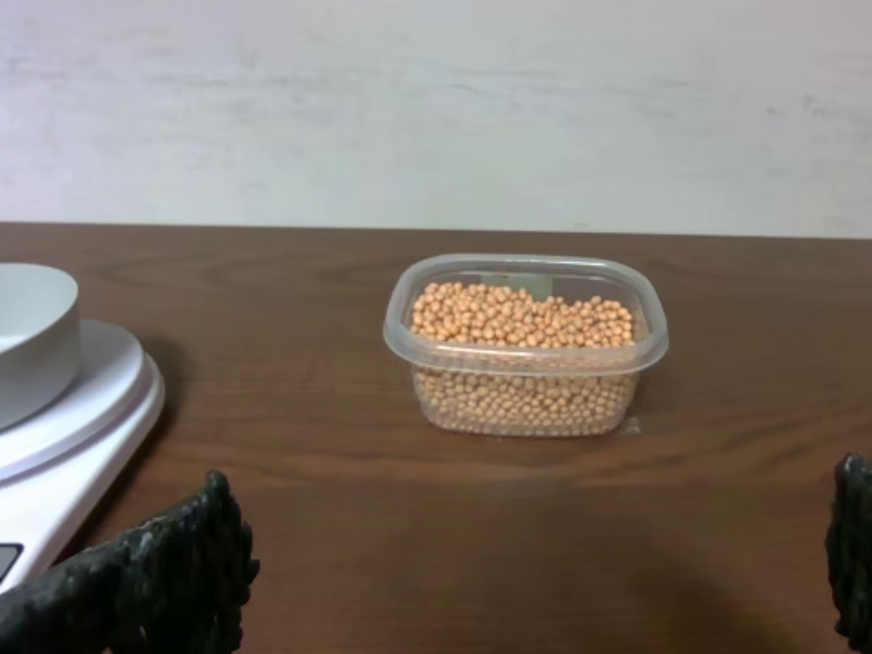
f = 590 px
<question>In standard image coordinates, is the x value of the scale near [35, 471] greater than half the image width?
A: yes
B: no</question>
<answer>B</answer>
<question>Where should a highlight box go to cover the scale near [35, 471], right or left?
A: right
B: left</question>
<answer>B</answer>
